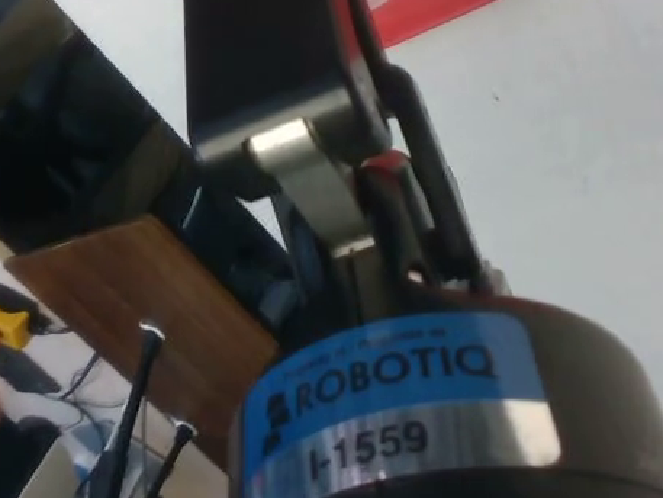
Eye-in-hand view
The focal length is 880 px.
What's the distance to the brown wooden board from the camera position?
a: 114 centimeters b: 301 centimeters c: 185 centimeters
a: 114 centimeters
